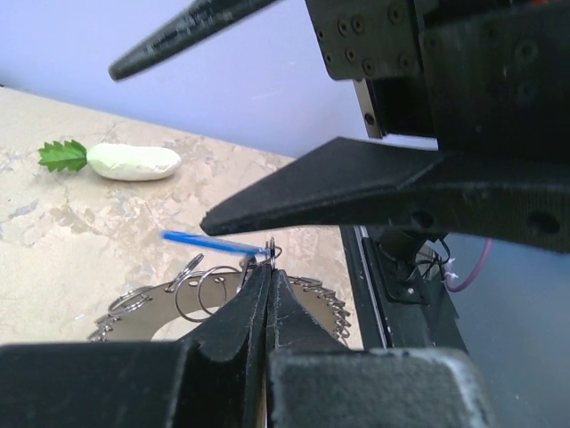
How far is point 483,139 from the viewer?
0.108 m

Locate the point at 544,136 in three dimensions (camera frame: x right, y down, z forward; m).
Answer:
(0.069, -0.022, 0.093)

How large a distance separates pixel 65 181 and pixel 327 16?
1.608 feet

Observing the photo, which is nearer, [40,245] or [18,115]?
[40,245]

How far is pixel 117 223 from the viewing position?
0.459 meters

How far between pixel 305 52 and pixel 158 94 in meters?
0.299

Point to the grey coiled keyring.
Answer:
(307,299)

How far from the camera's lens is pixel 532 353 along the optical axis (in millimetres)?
496

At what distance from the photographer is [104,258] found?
415mm

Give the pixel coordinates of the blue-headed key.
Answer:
(208, 242)

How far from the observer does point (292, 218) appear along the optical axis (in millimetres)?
121

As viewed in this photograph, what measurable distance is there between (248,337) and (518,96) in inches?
3.68

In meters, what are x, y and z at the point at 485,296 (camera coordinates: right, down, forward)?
(0.319, 0.130, 0.562)

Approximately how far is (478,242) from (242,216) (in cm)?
67.2

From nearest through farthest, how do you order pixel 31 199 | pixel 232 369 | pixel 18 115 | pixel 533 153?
pixel 232 369 < pixel 533 153 < pixel 31 199 < pixel 18 115

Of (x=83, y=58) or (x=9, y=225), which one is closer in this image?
(x=9, y=225)

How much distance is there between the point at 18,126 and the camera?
0.547 metres

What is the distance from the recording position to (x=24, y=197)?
0.446m

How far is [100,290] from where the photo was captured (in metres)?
0.382
